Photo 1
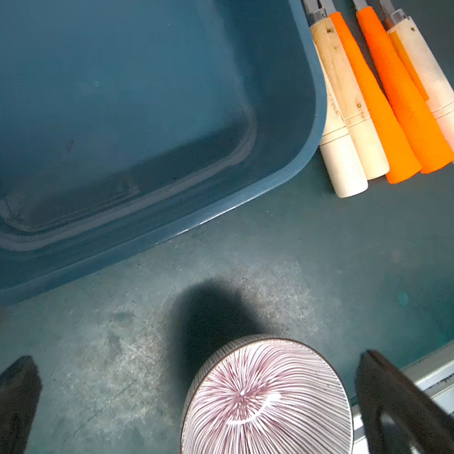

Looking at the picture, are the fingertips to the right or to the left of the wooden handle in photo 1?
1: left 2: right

1

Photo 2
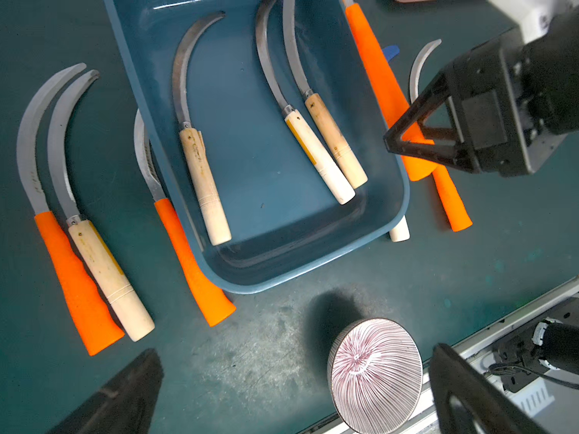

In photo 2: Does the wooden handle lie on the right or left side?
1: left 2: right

1

